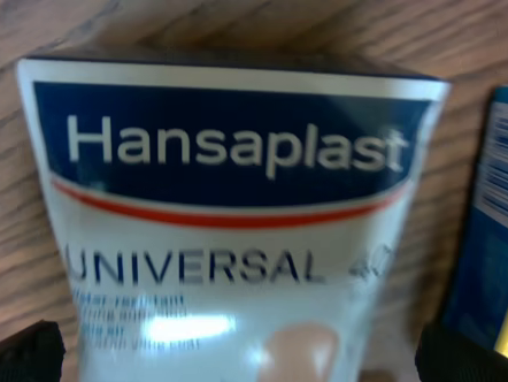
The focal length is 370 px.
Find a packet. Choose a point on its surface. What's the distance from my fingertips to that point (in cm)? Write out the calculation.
Where the fingertips would meet: pixel (233, 342), depth ≈ 9.5 cm
Packet: pixel (229, 170), depth ≈ 6.9 cm
Forward = object depth - fingertip depth = 6.9 - 9.5 = -2.6 cm
Right of the fingertips ≈ -0.1 cm
Down from the fingertips ≈ -4.1 cm
Straight-line distance = √(forward² + right² + down²) = √((-2.6)² + (-0.1)² + (-4.1)²) = 4.9 cm
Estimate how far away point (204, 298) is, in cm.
8.0
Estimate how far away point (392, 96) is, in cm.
6.7
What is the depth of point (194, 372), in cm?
8.9
